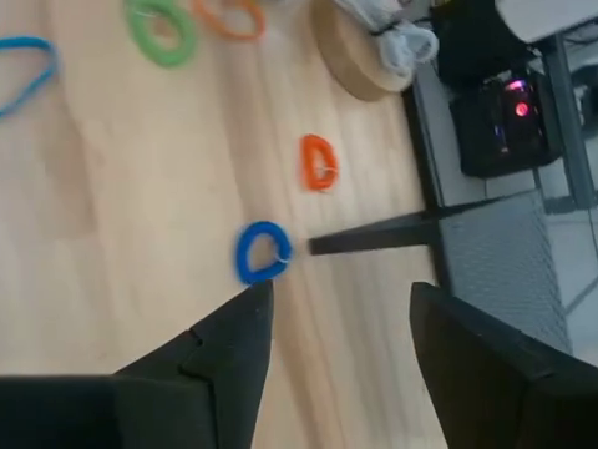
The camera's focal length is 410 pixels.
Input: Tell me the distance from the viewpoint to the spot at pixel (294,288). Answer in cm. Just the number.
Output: 35.9
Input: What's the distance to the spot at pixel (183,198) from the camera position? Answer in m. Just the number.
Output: 0.302
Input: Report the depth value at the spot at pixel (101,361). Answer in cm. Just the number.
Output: 25.2
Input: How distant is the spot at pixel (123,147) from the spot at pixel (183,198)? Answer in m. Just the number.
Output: 0.053
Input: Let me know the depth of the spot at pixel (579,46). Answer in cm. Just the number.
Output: 240.5
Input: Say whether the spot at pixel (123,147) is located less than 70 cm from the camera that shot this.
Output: Yes
